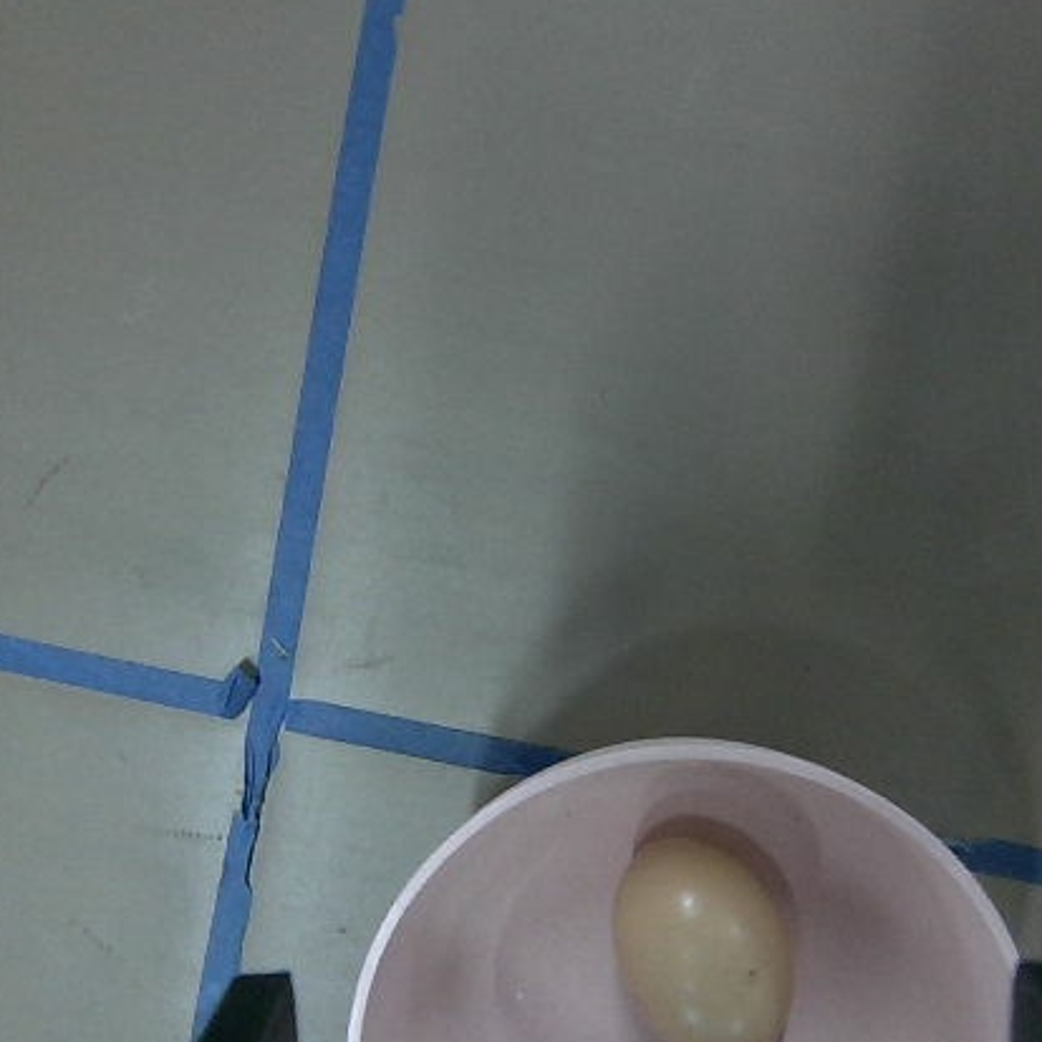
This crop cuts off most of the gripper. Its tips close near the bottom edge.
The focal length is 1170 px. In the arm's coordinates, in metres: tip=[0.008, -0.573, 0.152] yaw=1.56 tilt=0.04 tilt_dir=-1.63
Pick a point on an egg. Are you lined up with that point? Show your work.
Egg: pixel (700, 949)
Spot straight below the gripper: (623, 730)
Gap right in the image: about 0.017 m
Gap up in the image: about -0.045 m
Image right, in the arm's axes = (cos(yaw), sin(yaw)) = (cos(1.56), sin(1.56)) = (0.011, 1.000)
Image up, in the arm's axes = (-sin(yaw), cos(yaw)) = (-1.000, 0.011)
Move = gap right * image right + gap up * image up = 0.017 * (0.011, 1.000) + (-0.045) * (-1.000, 0.011) = (0.045, 0.017) m
New position = tip + move = (0.008, -0.573) + (0.045, 0.017) = (0.053, -0.556) m
Length of the move = sqrt(0.045^2 + 0.017^2) = 0.048 m
Lined up (within 0.02 m)? 0.048 >= 0.02, so no
